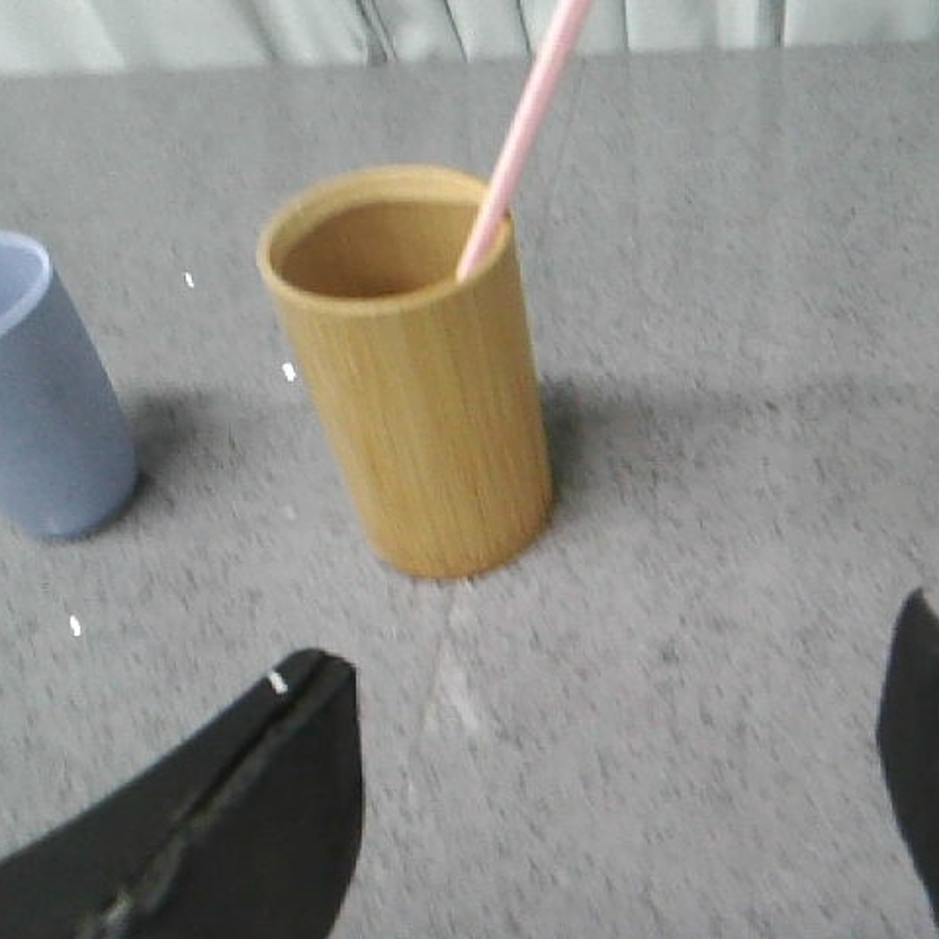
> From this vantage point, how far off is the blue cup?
0.375 meters
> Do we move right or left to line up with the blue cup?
Left
